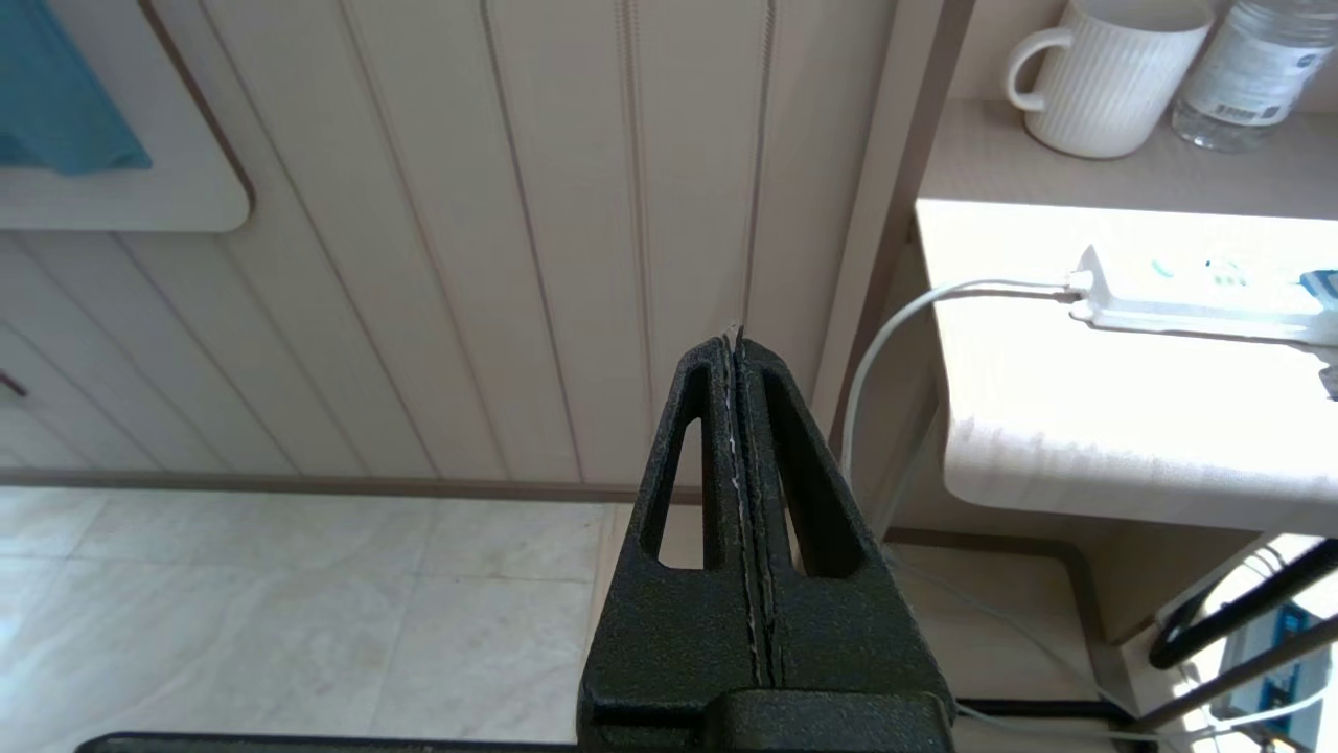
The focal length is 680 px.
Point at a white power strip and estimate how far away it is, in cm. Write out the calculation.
Pixel: (1251, 296)
Endpoints: (1204, 333), (1205, 257)
Apparent span = √((1205 - 1204)² + (333 - 257)²) = 76 px
Actual span ≈ 4.5 cm
Distance from the camera = focal length × actual span / apparent span = 680 × 4.5 / 76 = 40.3 cm
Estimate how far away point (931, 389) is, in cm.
47.2
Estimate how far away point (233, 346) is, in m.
0.908
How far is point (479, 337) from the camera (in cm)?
88.2
